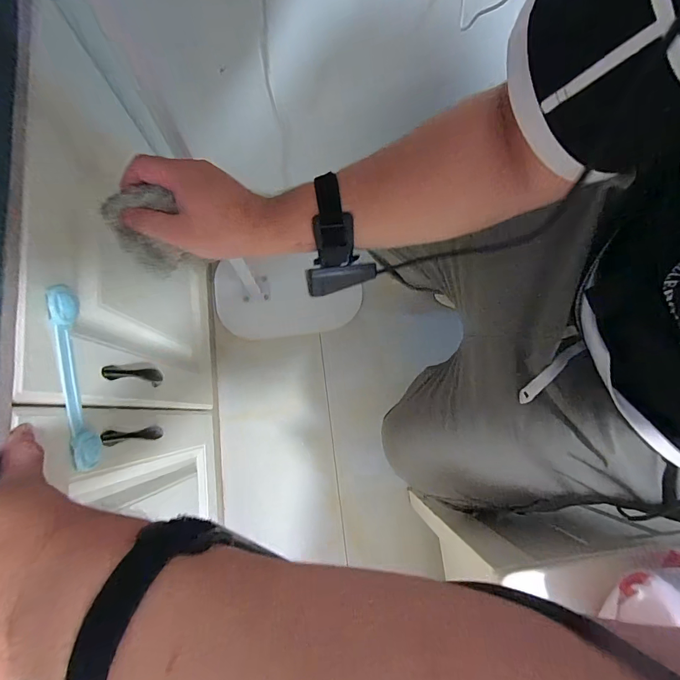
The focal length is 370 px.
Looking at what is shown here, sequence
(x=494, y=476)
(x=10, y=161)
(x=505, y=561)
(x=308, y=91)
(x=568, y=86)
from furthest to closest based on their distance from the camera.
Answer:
(x=308, y=91) > (x=494, y=476) > (x=505, y=561) > (x=10, y=161) > (x=568, y=86)

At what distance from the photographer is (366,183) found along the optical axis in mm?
334

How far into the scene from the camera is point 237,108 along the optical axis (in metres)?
0.533

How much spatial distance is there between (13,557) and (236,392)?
65.7cm

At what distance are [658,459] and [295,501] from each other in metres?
0.609

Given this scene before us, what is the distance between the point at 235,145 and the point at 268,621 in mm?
619

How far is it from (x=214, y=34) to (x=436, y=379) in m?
0.513

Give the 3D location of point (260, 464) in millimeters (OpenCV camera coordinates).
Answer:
(-170, 268, 797)

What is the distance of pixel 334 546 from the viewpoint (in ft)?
2.444

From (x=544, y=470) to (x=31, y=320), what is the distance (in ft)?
1.756

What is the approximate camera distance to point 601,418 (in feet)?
1.381

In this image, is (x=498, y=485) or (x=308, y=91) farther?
(x=308, y=91)

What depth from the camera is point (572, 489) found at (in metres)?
0.447

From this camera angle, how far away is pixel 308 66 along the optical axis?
49.4 cm

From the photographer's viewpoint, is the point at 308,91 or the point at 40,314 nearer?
the point at 40,314

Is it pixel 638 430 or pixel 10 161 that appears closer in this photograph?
pixel 10 161

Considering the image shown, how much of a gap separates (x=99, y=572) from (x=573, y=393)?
46.7 cm

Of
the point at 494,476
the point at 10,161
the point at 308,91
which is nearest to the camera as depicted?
the point at 10,161

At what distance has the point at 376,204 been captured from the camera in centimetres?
33.8

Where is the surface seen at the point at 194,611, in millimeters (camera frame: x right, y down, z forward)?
(-52, 98, 134)

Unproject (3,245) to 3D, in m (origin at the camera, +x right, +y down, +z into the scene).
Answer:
(-0.241, -0.068, 0.266)

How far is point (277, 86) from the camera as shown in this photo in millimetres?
517

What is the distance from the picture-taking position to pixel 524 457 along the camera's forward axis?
0.439 meters
